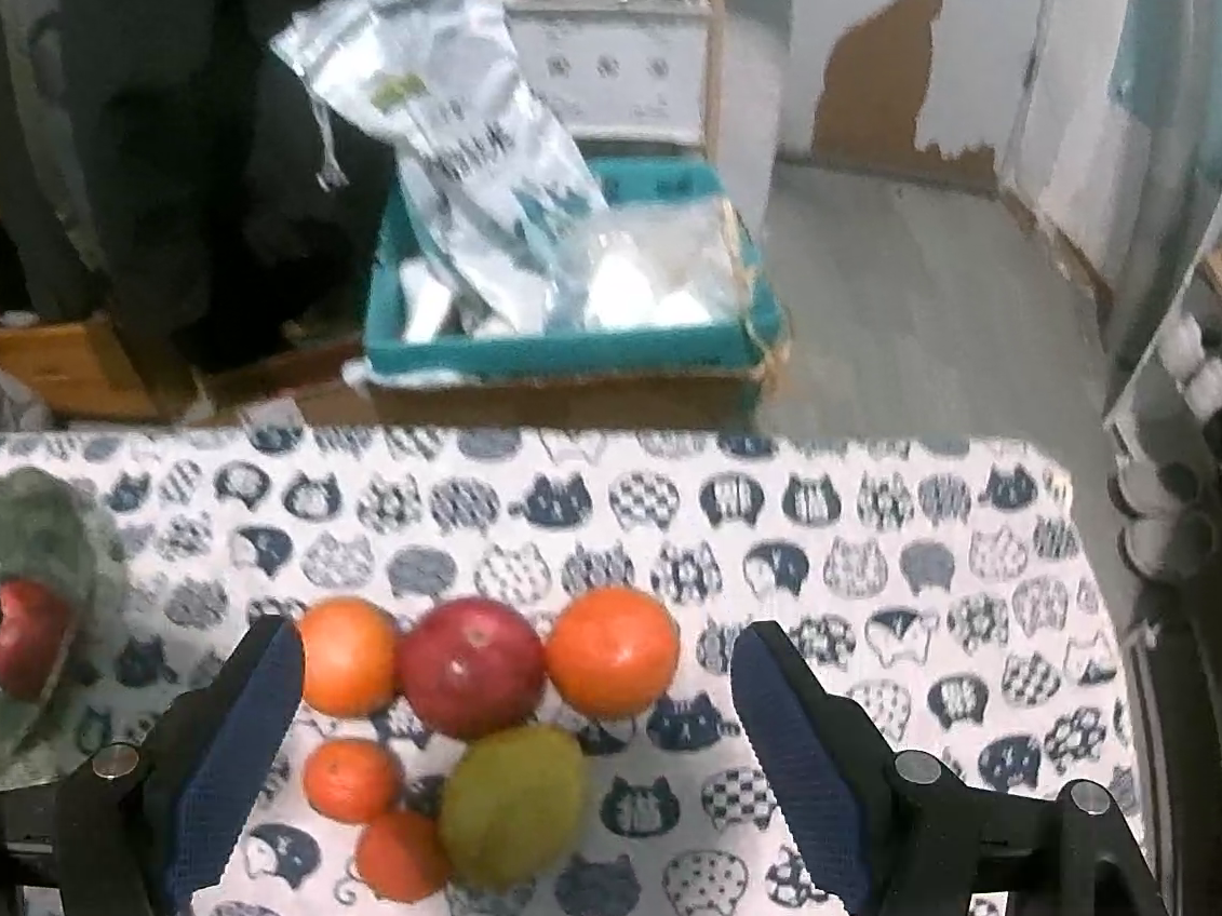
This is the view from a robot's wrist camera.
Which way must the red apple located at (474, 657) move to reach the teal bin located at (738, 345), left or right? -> Right.
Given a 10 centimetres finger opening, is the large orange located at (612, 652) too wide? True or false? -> False.
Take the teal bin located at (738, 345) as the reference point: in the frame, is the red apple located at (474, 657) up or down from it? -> Down.
